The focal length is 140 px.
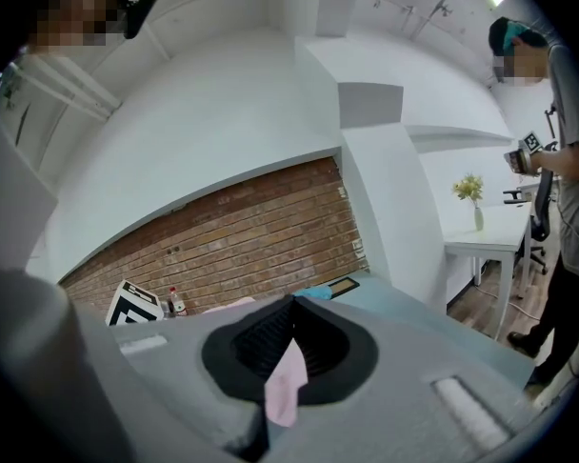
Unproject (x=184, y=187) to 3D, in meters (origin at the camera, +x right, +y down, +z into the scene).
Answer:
(-0.538, -0.220, 0.623)

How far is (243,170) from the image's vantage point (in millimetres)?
626

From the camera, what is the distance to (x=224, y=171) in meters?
0.625

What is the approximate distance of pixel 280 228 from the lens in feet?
2.523

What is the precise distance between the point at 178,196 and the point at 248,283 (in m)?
0.593

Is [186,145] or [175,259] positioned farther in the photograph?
[175,259]

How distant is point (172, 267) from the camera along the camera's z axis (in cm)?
76.4

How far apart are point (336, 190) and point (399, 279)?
0.569 metres

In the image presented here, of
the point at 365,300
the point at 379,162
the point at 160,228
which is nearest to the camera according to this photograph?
the point at 365,300

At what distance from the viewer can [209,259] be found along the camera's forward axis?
0.767 meters

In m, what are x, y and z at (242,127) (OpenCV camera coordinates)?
(-0.246, -0.534, 0.621)

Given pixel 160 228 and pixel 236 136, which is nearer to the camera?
pixel 236 136

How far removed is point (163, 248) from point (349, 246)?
1148mm

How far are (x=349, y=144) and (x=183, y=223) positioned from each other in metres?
1.008

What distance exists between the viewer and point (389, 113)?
1.714 feet

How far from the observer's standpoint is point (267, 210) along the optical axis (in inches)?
30.18

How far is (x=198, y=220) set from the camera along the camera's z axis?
762mm

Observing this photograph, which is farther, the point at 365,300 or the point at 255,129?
the point at 255,129

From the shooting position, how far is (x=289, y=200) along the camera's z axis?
76.7 cm

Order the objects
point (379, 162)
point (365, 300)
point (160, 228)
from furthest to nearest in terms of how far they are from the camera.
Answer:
point (160, 228)
point (379, 162)
point (365, 300)

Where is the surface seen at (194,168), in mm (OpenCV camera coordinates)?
(-486, -318, 622)

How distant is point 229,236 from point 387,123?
1067mm

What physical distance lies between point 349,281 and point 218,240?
731 millimetres
